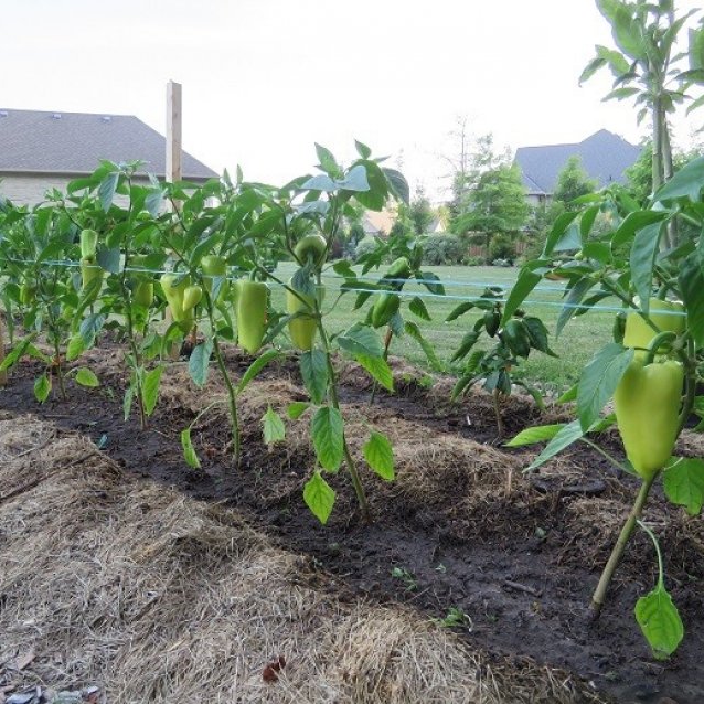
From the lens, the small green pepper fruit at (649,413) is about 696 mm away.
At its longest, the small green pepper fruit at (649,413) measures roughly 112 mm.
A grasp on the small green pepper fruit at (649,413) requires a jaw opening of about 64 mm.
